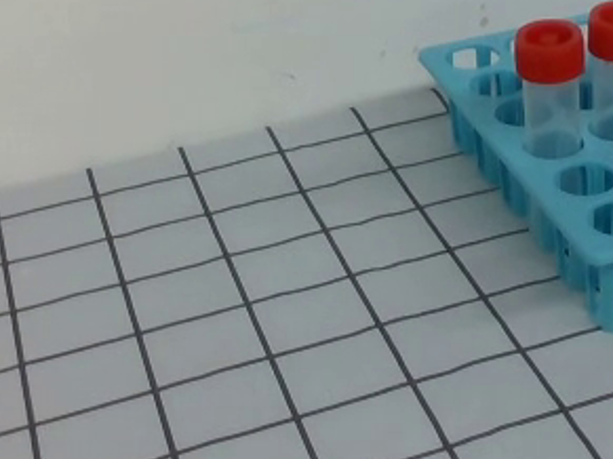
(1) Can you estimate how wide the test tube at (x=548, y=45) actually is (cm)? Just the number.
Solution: 2.3
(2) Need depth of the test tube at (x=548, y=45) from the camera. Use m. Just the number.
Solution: 0.537
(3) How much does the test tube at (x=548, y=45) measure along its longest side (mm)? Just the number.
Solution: 58
